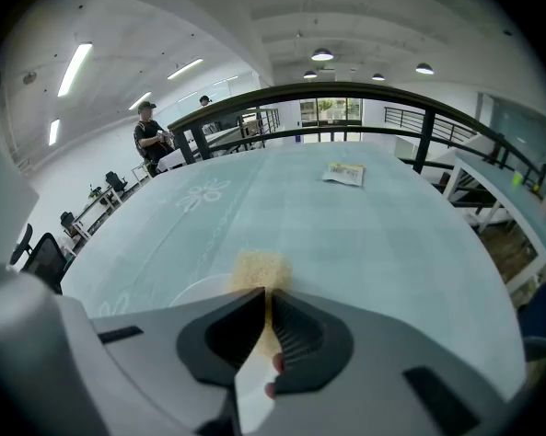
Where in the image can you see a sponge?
(259, 268)

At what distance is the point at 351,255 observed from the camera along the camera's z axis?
148 mm

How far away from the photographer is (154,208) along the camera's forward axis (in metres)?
0.345

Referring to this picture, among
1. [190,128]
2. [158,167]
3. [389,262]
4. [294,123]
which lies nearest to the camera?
[389,262]

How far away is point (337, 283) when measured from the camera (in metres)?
0.127

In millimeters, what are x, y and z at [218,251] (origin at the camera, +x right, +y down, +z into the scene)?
(-77, 48, 186)

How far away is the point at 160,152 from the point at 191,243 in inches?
90.48

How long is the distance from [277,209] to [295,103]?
6326 millimetres

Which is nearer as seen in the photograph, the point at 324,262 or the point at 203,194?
the point at 324,262

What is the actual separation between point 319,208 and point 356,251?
9.3 centimetres

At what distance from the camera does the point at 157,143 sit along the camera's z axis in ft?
5.019

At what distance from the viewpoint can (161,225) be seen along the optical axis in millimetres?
265

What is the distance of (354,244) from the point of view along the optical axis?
157 mm

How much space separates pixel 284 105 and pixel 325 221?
6.311 m

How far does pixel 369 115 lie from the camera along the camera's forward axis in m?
4.239

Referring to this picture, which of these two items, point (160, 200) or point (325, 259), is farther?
point (160, 200)

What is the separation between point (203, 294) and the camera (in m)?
0.130

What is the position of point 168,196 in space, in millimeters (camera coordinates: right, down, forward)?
(-342, -73, 388)
